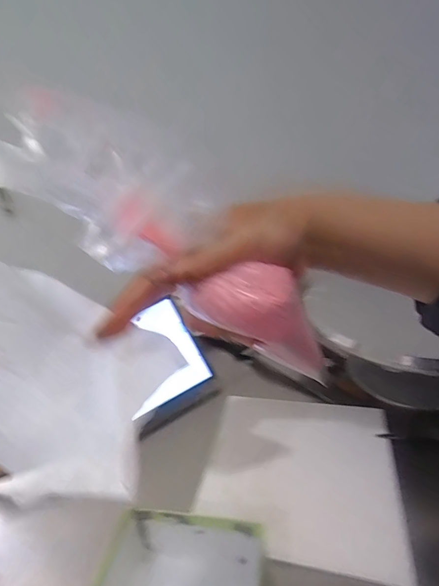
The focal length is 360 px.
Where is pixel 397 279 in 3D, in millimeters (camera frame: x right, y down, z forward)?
(138, -11, 288)

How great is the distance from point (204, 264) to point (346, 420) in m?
0.372

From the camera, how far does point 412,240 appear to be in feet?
0.884

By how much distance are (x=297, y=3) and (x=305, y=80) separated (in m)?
0.075

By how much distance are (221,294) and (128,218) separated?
0.072 m

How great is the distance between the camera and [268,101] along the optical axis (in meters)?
0.398

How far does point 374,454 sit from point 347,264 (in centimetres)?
28.7

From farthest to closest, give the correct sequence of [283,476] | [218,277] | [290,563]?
1. [283,476]
2. [290,563]
3. [218,277]

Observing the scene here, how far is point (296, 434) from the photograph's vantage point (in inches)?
18.69

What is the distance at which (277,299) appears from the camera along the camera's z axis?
0.730 ft

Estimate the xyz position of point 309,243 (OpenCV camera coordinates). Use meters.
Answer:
(0.062, -0.035, 0.256)

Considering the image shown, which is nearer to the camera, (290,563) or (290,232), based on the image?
(290,232)

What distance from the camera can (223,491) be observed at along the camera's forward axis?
413 millimetres

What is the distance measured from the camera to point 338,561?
0.350m

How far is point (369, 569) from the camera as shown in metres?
0.343

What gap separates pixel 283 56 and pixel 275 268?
225 millimetres

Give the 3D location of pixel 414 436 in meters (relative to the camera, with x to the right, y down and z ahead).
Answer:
(0.241, 0.179, 0.460)

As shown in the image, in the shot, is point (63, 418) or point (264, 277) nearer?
point (264, 277)

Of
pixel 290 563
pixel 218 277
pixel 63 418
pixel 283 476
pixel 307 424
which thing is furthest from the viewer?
pixel 307 424

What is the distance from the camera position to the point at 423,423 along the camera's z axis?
1.542 feet

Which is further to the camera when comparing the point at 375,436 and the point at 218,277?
the point at 375,436

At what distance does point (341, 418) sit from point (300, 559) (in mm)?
187

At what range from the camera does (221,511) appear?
1.286 ft
